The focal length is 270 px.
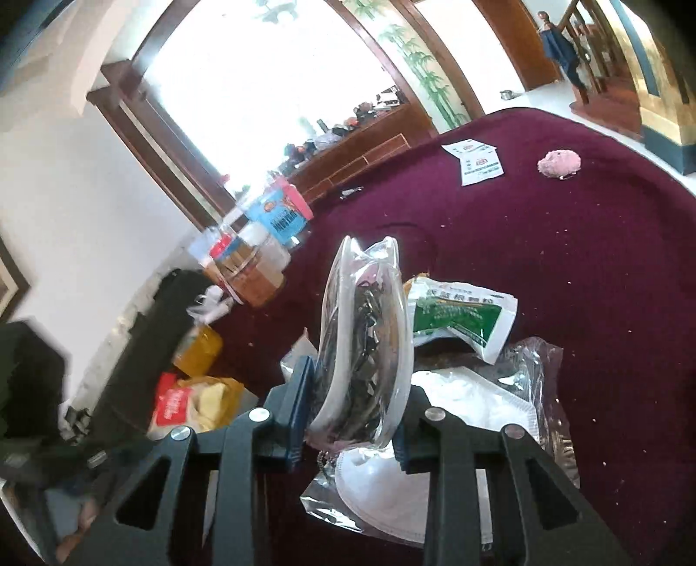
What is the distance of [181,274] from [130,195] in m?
0.678

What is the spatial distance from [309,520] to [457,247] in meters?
0.287

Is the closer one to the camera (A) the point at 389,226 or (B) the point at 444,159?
(A) the point at 389,226

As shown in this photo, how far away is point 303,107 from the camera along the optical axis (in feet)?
3.759

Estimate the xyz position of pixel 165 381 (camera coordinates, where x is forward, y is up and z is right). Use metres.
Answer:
(0.899, -0.374, -0.769)

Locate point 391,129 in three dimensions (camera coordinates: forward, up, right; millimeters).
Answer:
(1000, 708, 195)

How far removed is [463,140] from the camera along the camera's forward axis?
1.513 feet

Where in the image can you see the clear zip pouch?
[366,340]

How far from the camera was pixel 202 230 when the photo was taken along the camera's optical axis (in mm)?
1597

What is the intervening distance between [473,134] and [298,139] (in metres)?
1.099

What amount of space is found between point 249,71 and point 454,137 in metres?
1.310

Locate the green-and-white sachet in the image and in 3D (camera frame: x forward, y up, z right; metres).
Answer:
(461, 317), at (0.164, -0.016, 0.075)

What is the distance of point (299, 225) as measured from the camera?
1.847ft

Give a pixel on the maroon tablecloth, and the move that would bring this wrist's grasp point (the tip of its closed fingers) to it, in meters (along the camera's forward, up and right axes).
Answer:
[544, 261], offset (0.050, 0.063, 0.165)

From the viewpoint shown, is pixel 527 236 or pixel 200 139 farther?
pixel 200 139

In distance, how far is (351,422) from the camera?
0.285ft

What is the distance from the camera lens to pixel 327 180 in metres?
1.202

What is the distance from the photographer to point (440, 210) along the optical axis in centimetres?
33.5

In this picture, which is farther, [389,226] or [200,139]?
[200,139]

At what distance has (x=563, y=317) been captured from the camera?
0.140m

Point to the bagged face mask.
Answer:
(389, 492)
